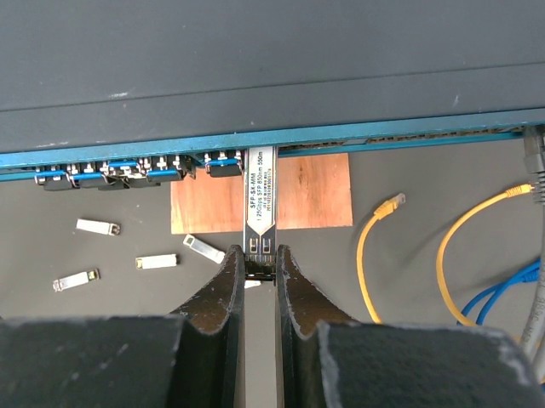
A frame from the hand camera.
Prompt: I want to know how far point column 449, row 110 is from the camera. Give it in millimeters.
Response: Roughly 118 mm.

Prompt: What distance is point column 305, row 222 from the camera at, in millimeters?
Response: Roughly 402 mm.

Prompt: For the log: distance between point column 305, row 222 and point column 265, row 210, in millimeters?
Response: Roughly 273 mm.

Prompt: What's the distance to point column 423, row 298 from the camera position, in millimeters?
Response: Roughly 394 mm.

